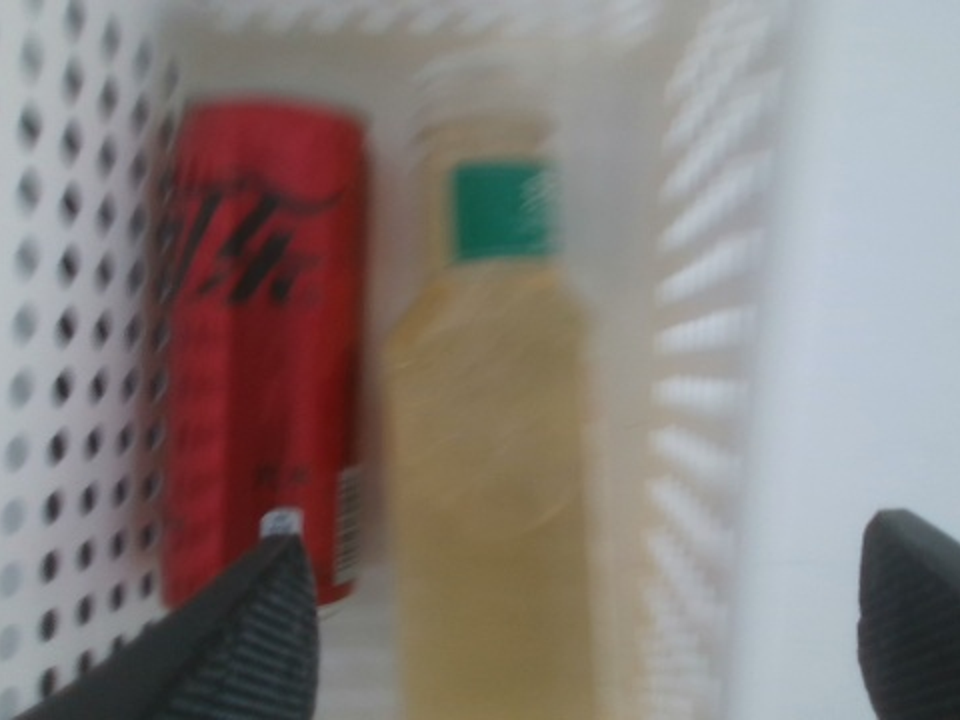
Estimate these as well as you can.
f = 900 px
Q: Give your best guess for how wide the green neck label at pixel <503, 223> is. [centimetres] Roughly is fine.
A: 3
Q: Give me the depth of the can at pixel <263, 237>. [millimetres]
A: 226
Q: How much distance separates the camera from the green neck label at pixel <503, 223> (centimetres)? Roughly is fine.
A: 24
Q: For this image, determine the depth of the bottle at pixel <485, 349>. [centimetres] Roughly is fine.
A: 24
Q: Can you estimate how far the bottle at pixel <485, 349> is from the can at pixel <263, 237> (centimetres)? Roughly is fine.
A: 6
